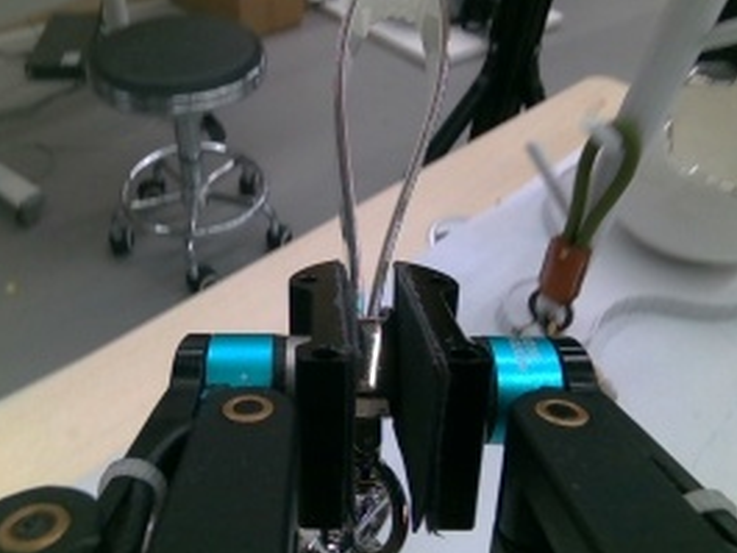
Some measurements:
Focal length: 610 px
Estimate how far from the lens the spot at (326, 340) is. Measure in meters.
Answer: 0.083 m
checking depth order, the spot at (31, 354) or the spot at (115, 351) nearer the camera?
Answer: The spot at (115, 351)
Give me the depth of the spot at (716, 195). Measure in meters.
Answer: 0.369 m
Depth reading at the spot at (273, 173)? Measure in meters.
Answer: 1.574 m
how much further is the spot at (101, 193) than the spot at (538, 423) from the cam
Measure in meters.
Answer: 1.376 m
